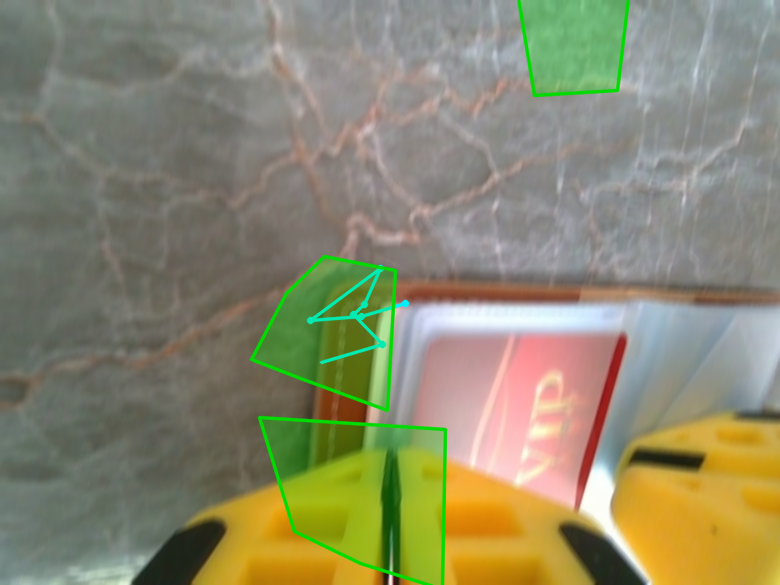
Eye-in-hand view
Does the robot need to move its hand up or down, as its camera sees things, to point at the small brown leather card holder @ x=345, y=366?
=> up
